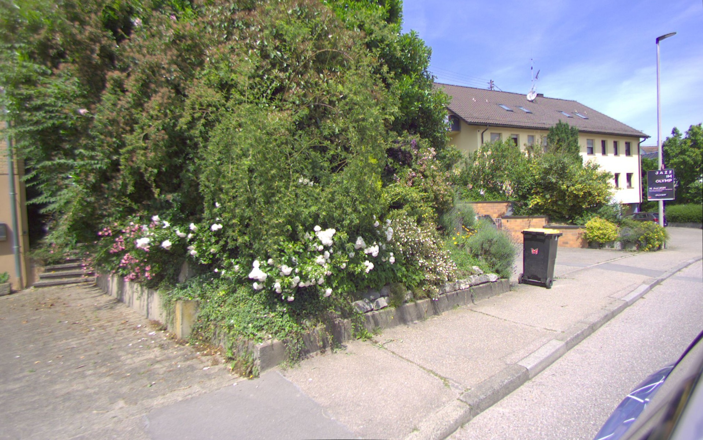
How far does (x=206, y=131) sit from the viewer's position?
3.78 metres

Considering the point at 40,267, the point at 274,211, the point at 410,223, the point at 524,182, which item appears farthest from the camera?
the point at 524,182

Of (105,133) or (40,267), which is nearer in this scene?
(105,133)

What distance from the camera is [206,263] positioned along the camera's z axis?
454cm

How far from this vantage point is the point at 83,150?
4.74 meters

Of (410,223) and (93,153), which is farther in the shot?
(410,223)

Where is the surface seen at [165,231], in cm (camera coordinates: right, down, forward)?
(-210, 17, 421)

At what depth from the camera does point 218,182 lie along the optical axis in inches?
144

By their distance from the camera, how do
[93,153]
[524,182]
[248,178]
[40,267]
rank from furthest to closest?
[524,182] > [40,267] > [93,153] > [248,178]

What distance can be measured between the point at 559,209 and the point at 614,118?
2524 centimetres

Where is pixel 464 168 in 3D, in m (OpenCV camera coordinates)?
(7.25, -2.77, 22.33)

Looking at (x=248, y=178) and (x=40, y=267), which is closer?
(x=248, y=178)

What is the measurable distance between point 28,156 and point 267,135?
16.4 ft

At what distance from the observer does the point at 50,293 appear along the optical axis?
24.5ft

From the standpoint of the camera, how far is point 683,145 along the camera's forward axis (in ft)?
102

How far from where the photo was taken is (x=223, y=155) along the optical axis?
4.11m

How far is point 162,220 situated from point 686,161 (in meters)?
41.4

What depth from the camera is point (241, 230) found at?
3606 mm

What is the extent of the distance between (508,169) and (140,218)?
19.0 m

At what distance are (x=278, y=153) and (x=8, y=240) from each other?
8092mm

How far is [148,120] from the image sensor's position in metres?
3.85

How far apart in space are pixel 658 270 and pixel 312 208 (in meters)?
10.1

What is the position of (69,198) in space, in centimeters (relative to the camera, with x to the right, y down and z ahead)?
(-407, -25, 534)
